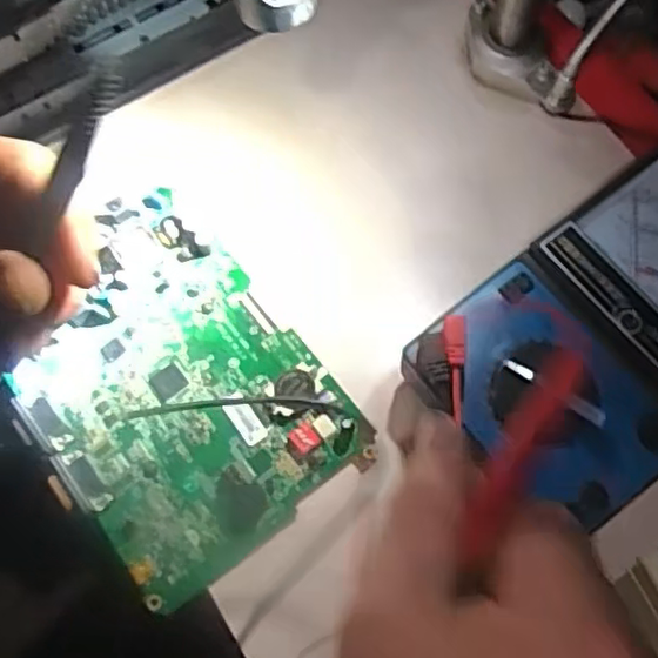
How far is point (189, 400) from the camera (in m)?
0.336
